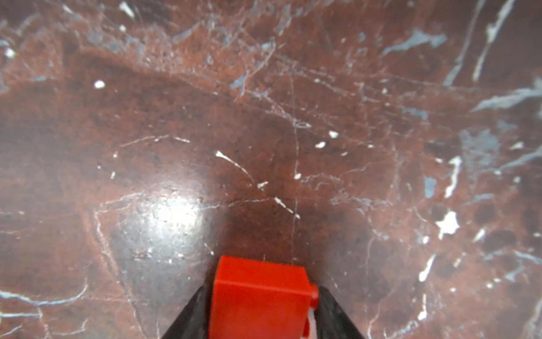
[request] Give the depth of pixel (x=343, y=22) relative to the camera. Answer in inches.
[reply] 3.0 in
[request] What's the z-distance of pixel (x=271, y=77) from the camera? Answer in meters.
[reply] 0.078 m
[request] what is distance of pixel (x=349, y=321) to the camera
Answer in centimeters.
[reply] 7.1 cm
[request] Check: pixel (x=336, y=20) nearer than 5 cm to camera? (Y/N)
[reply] N
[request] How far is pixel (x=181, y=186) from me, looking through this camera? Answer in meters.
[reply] 0.084 m
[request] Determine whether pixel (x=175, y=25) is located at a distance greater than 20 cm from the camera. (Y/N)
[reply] N
